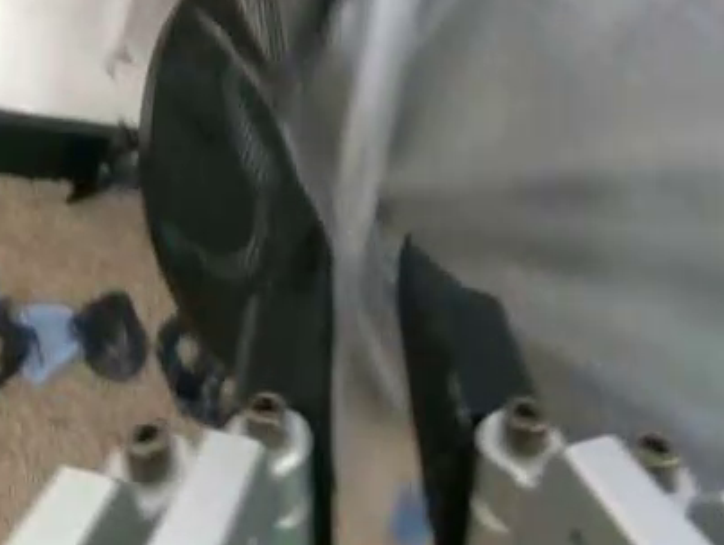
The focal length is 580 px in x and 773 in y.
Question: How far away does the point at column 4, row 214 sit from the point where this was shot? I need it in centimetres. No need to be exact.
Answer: 44

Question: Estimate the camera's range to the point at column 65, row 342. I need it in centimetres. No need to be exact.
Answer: 43

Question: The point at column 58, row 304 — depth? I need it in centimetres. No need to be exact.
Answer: 43

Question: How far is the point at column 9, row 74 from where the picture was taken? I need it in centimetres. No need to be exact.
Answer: 41

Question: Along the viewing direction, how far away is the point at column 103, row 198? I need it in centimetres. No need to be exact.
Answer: 49

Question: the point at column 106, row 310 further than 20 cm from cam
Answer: yes

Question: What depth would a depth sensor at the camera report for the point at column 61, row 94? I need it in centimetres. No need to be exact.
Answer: 43

